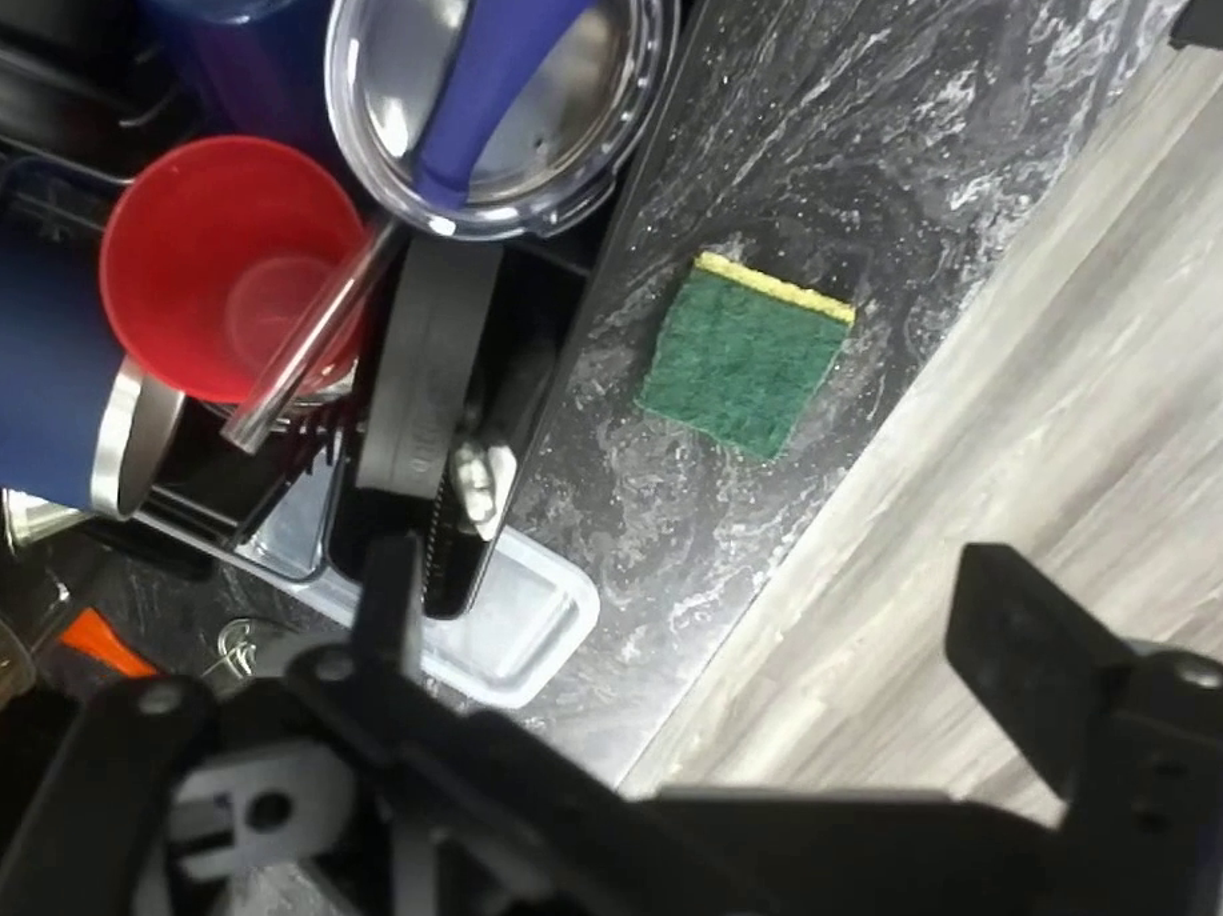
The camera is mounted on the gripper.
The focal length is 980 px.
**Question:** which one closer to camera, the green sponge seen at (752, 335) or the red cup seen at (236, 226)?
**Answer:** red cup

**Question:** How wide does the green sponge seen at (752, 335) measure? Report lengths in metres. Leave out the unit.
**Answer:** 0.072

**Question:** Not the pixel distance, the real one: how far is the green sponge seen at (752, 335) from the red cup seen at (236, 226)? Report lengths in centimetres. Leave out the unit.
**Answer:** 21.6

